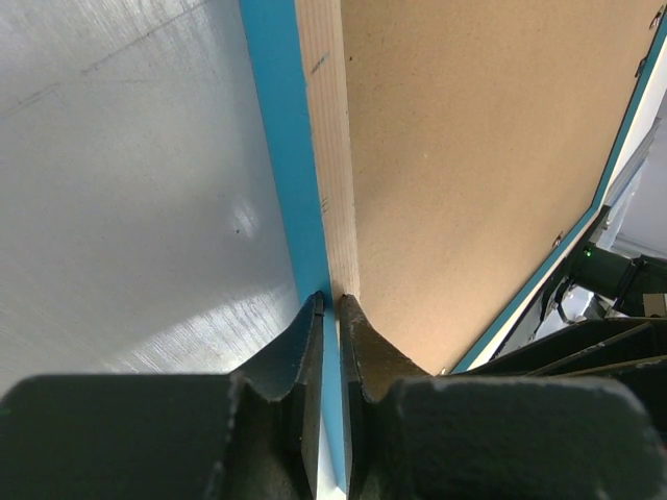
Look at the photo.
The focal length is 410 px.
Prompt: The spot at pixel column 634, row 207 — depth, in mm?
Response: Close to 813 mm.

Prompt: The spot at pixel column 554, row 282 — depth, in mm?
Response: Close to 546 mm.

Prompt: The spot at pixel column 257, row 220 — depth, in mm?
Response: Close to 129 mm.

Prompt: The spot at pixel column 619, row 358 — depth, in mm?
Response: Close to 120 mm.

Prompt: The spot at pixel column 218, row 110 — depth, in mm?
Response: Close to 104 mm.

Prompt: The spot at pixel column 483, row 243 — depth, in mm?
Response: Close to 263 mm.

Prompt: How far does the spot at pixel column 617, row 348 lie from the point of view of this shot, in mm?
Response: That's 121 mm.

